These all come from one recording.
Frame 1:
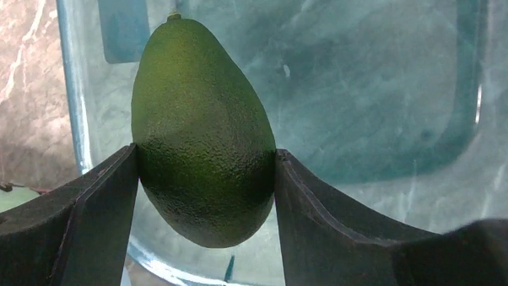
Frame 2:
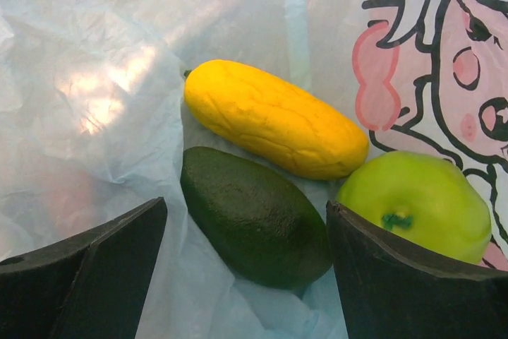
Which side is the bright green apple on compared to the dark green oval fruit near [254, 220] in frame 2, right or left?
Right.
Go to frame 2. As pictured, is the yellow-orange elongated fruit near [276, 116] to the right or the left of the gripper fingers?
Right.
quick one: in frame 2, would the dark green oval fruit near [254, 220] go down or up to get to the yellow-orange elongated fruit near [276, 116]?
Up.
